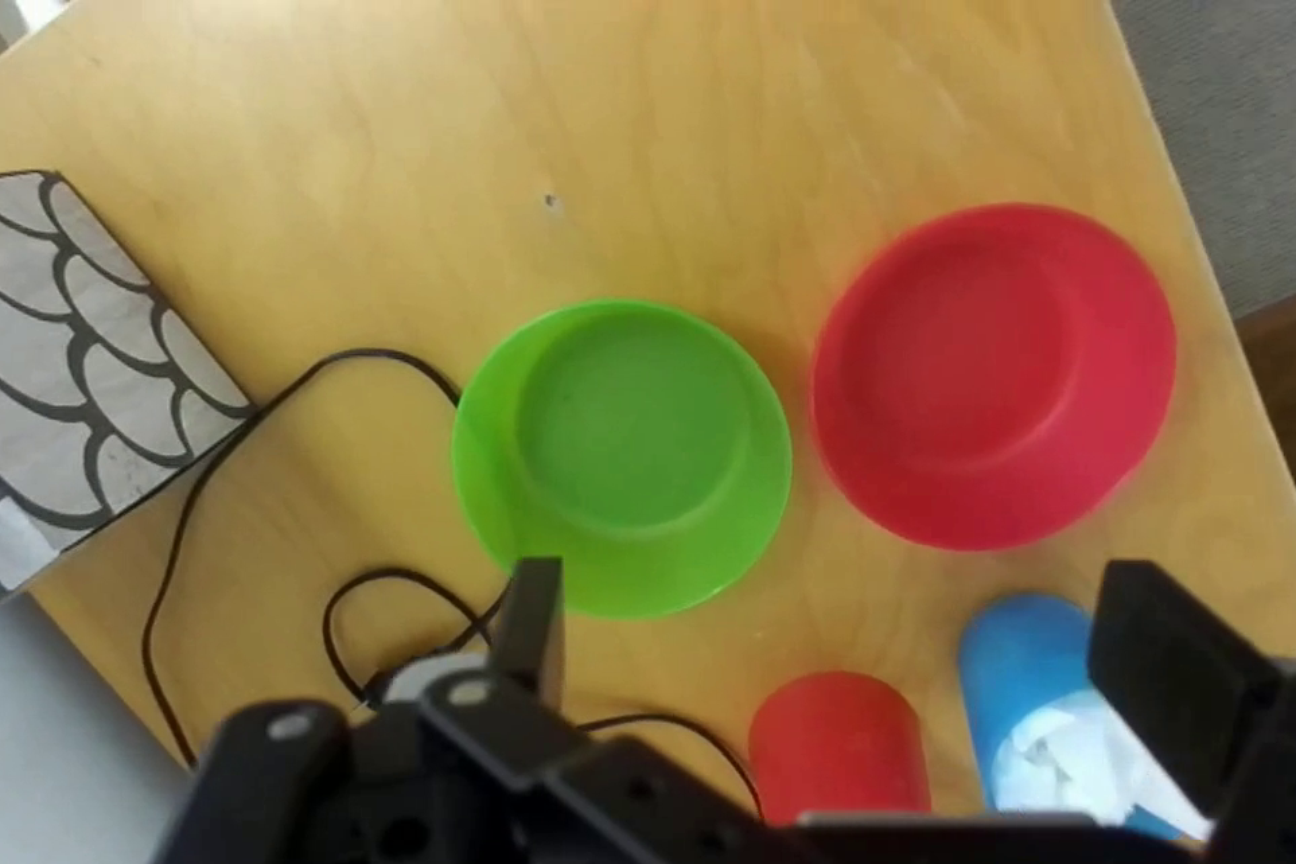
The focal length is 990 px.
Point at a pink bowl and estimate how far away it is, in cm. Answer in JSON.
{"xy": [988, 378], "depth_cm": 37.0}
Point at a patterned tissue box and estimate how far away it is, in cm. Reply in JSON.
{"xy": [11, 349], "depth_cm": 29.8}
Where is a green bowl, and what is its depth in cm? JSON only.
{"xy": [622, 458], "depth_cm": 39.0}
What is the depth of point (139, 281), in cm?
36.8
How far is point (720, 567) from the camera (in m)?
0.369
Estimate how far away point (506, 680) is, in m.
0.118
